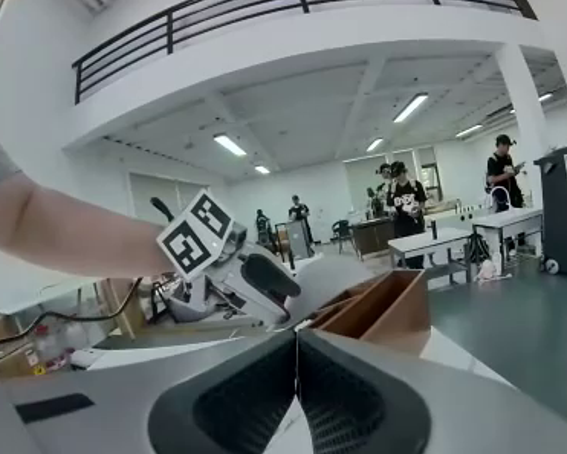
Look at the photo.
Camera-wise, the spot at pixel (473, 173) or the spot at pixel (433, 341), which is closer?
the spot at pixel (433, 341)

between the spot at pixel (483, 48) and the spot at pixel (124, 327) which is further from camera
the spot at pixel (124, 327)

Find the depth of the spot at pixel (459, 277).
2.08 m

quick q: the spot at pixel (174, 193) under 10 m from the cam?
yep

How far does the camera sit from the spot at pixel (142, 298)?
3.21 m

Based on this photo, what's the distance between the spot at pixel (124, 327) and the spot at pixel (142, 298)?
0.66 m

